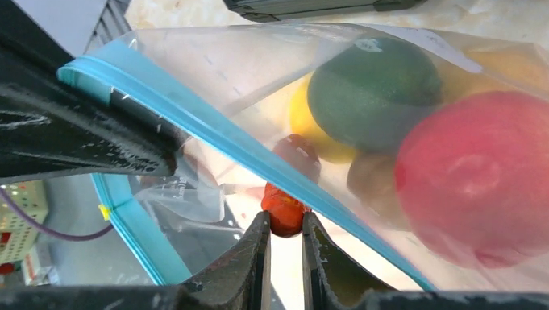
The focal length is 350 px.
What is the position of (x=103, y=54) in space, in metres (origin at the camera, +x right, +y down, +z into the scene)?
(-0.044, -0.026, 0.094)

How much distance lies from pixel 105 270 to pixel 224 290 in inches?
24.16

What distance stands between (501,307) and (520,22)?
0.924 feet

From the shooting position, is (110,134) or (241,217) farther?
(241,217)

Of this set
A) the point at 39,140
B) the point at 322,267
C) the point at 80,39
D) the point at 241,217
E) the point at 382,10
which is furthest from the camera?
the point at 80,39

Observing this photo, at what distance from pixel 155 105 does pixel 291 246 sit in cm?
29.5

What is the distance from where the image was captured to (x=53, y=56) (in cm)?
10.1

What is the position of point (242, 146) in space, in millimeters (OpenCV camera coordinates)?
(-8, -2, 91)

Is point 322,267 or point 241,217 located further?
point 241,217

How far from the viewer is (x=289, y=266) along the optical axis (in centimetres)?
35.8

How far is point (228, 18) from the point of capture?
44.2 centimetres

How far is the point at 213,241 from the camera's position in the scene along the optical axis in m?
0.431

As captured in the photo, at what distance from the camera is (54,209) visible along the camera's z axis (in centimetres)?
74.5

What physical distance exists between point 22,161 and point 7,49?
4.0 cm

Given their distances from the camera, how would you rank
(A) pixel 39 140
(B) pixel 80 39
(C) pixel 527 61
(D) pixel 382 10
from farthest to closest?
(B) pixel 80 39, (D) pixel 382 10, (C) pixel 527 61, (A) pixel 39 140

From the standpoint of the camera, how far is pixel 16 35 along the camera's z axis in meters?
0.096

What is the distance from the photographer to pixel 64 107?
98 millimetres

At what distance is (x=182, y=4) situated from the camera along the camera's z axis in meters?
0.507

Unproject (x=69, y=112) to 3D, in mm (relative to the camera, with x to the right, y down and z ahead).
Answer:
(-56, -12, 99)

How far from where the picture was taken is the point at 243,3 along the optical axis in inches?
13.80

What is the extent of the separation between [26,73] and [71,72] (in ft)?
0.035

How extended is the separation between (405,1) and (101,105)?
0.249m

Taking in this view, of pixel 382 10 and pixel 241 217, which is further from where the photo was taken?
pixel 241 217
